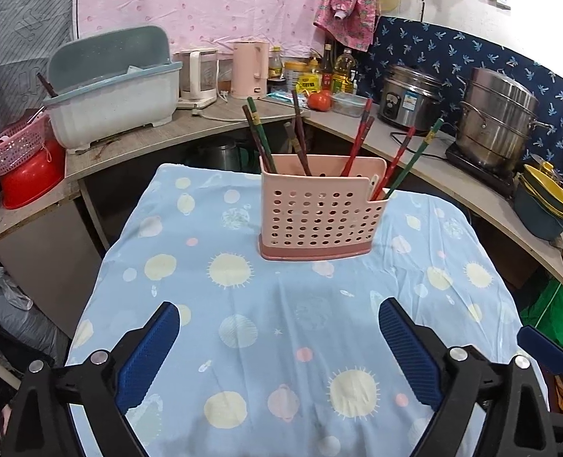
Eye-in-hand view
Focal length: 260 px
Operator: Is the surface at column 290, row 225 nearer the camera than the surface at column 266, row 9 is?
Robot: Yes.
Operator: Say which is more distant from the camera: the surface at column 228, row 179 or the surface at column 130, row 285. Answer in a sentence.
Robot: The surface at column 228, row 179 lies farther out.
Operator: With the surface at column 137, row 244 as zero, what's the depth of the surface at column 146, row 128, in cm? Round it. Tell me briefly.
Robot: 26 cm, approximately.
